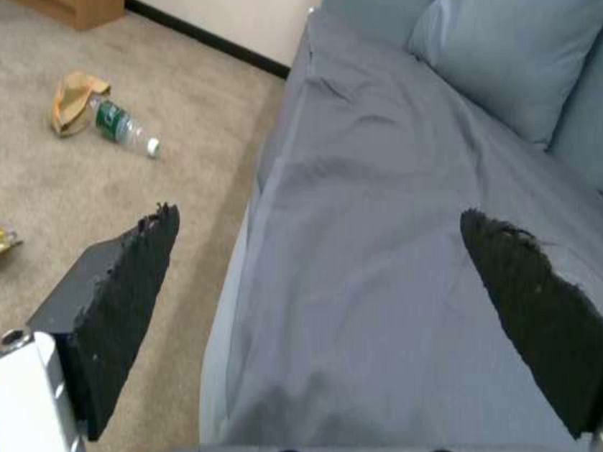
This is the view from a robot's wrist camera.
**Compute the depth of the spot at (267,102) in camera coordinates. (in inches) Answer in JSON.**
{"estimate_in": 54.7}

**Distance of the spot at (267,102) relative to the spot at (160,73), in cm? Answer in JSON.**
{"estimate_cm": 40.4}

